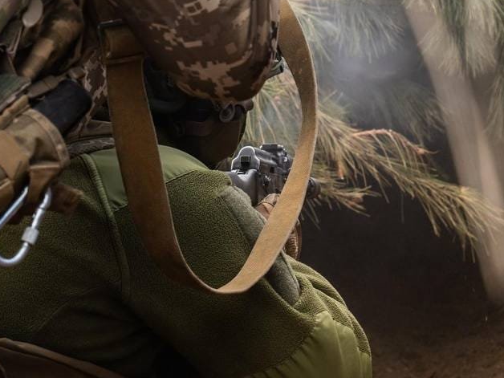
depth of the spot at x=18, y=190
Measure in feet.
3.9
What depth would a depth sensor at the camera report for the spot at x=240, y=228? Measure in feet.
4.5
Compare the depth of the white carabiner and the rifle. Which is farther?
rifle
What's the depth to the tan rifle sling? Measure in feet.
4.1
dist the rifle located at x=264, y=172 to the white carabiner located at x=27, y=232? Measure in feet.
1.7
